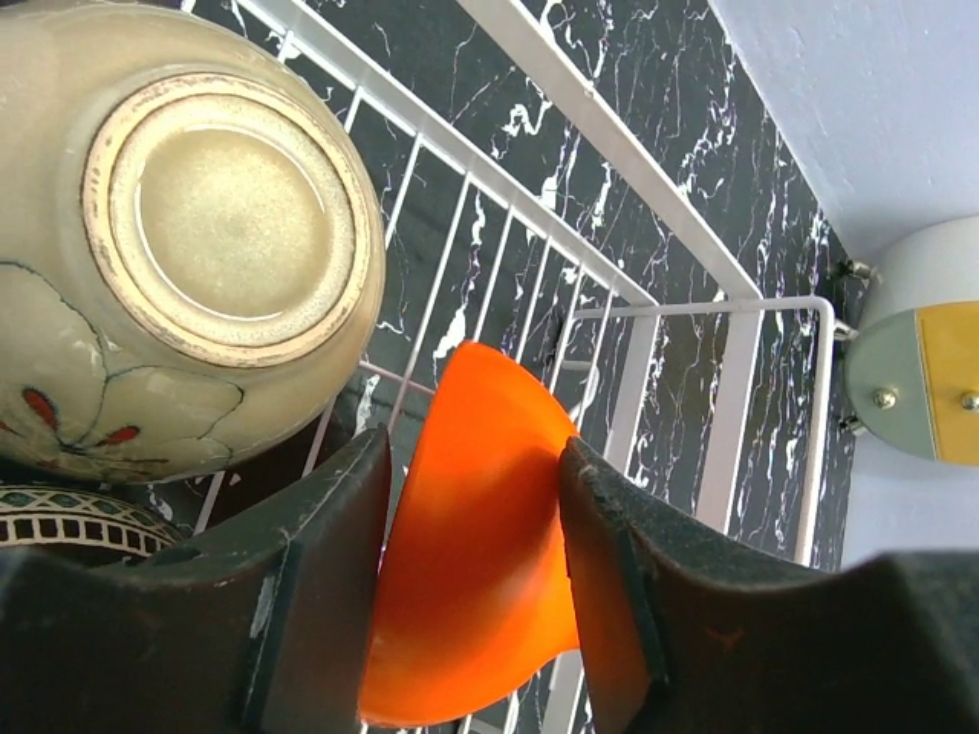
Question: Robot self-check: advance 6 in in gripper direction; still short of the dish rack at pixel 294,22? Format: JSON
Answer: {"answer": false}

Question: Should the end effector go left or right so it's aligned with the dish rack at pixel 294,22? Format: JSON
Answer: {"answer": "left"}

